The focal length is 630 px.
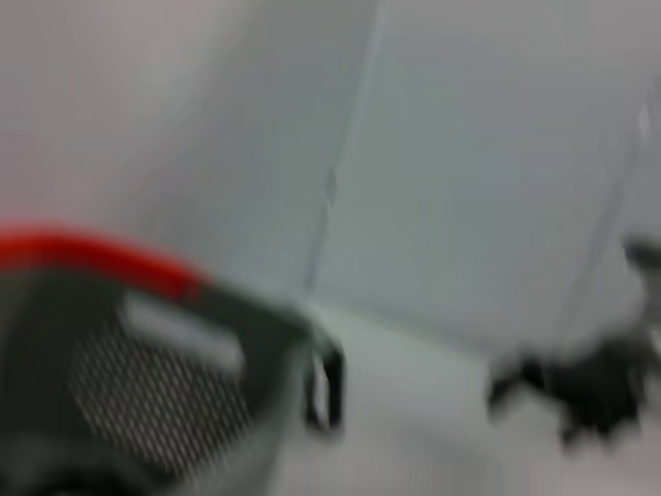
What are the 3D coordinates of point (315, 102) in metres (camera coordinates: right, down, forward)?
(-0.011, -0.200, 0.839)

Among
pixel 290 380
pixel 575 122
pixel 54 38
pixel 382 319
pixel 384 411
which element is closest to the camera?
pixel 290 380

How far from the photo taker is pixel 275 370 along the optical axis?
434 mm

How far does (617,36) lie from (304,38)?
0.420 meters

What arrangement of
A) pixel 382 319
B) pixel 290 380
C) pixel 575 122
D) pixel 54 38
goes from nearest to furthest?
pixel 290 380 < pixel 54 38 < pixel 575 122 < pixel 382 319

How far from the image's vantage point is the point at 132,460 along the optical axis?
1.637 feet

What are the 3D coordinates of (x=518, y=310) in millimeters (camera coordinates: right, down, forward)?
(288, 85, 933)

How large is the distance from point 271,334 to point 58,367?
0.623ft

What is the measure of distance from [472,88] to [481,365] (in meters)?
0.404

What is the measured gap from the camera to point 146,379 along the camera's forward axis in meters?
0.485

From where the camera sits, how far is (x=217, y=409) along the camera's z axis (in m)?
0.465

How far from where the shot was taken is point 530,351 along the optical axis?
935mm

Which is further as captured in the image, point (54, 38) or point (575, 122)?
point (575, 122)

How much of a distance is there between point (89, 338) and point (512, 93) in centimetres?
66.8

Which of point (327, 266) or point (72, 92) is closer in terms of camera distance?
point (72, 92)

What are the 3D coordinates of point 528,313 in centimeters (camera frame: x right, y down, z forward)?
(30.0, 9.0, 92.9)

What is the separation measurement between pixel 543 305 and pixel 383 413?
339 mm

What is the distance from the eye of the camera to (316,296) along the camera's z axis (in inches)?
41.02

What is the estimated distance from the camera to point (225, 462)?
30.9cm

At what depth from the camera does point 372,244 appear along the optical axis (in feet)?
3.267

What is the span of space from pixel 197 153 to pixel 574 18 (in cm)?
55.5

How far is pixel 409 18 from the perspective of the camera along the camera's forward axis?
3.041ft

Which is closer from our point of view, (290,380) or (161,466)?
(290,380)
